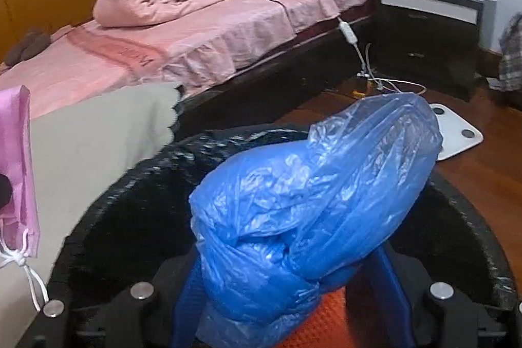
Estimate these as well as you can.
Depth of the dark nightstand from the viewer? Report lengths in inches. No need to be exact.
Approx. 47in.

Depth of the blue plastic bag from the viewer? Report lengths in inches. No need to be exact.
Approx. 4in.

How wide is the blue plastic bag, for grasping purposes? Report lengths in inches. No need to be exact.
Approx. 2in.

